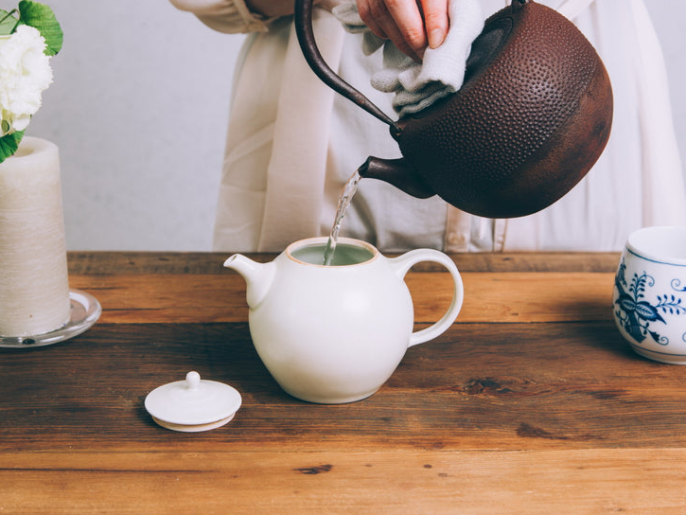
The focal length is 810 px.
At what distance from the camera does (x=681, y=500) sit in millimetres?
636

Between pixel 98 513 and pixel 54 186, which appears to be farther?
pixel 54 186

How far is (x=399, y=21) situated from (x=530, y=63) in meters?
0.13

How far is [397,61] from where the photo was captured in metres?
0.78

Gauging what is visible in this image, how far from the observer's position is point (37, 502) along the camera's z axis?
61 cm

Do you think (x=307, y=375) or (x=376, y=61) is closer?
(x=307, y=375)

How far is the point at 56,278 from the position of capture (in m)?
0.84

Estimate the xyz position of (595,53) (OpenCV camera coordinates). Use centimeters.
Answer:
(22, -17, 70)

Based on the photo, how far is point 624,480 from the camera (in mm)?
656

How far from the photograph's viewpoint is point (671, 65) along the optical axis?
211 centimetres

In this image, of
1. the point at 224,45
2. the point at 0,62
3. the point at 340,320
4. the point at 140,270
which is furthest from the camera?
the point at 224,45

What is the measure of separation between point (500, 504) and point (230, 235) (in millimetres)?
743

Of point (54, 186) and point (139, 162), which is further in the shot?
point (139, 162)

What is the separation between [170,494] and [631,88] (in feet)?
2.84

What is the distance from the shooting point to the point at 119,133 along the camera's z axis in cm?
203

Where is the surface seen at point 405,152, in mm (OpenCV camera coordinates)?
(54, -92, 708)

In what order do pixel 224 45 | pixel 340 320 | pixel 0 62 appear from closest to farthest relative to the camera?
pixel 0 62 < pixel 340 320 < pixel 224 45

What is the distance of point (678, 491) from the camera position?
2.11 feet

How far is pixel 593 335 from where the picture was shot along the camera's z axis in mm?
901

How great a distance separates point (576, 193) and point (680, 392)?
44 centimetres

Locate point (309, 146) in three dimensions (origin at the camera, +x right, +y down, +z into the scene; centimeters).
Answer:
(-5, -15, 111)

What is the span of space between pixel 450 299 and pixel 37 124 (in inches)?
55.7

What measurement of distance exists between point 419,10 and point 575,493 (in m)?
0.42
